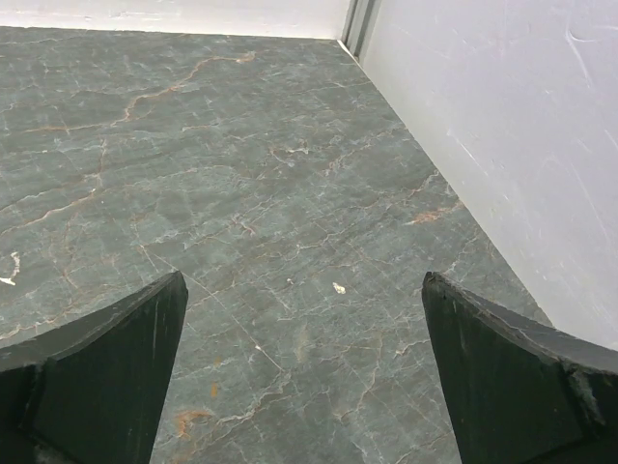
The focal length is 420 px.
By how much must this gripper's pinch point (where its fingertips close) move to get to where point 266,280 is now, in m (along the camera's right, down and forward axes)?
(-0.026, 0.015, 0.130)

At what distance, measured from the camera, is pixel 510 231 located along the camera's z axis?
36.9 centimetres

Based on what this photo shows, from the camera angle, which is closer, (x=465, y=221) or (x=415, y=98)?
(x=465, y=221)

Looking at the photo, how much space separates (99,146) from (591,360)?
355 mm

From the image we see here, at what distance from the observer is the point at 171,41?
470mm

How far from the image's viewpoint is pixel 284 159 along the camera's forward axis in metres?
0.369

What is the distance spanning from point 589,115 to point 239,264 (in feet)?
0.884

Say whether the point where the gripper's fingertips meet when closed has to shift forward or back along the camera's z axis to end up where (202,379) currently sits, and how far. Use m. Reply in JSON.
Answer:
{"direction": "forward", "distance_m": 0.079}

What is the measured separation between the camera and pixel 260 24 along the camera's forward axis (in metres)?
0.533

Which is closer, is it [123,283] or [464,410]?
[464,410]

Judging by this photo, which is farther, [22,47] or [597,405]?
[22,47]

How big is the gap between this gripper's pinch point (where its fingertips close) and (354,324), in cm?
13.1

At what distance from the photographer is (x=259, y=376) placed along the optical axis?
0.772 feet

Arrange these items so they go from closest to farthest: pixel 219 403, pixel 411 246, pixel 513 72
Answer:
pixel 219 403 < pixel 411 246 < pixel 513 72

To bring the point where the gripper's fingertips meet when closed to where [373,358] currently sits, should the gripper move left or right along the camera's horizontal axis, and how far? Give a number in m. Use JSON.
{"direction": "right", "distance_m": 0.041}

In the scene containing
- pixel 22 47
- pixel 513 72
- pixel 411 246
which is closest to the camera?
pixel 411 246

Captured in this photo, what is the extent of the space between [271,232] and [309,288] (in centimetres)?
5.4

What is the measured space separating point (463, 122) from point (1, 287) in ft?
1.309

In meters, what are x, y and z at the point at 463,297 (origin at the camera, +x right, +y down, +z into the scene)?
(0.042, 0.018, 0.113)

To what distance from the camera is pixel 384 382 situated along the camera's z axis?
0.810 feet

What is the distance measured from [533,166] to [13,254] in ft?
1.271

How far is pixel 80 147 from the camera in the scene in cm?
33.1

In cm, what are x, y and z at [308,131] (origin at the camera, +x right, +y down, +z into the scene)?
(0.0, -9.6, 40.2)

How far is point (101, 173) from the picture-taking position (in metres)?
0.316

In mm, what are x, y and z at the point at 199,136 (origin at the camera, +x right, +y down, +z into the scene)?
(-96, -84, 367)

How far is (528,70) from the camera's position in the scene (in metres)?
0.337

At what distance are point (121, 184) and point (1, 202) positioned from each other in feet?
0.252
